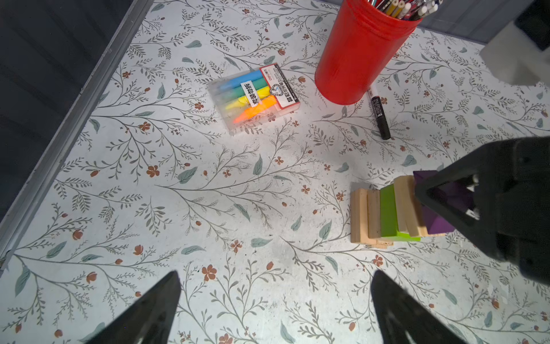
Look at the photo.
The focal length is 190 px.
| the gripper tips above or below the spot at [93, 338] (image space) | Above. |
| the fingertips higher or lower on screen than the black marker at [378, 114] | Lower. |
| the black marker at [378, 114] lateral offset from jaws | Right: 20.0 cm. |
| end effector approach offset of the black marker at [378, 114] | 31.0 cm. |
